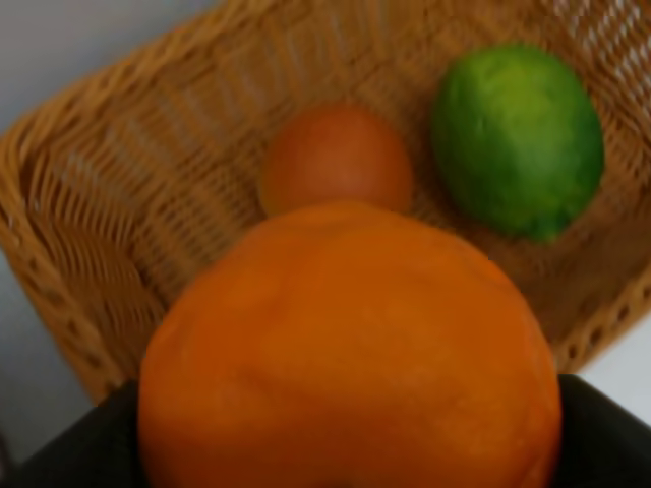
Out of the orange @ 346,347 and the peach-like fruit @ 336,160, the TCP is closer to the orange.
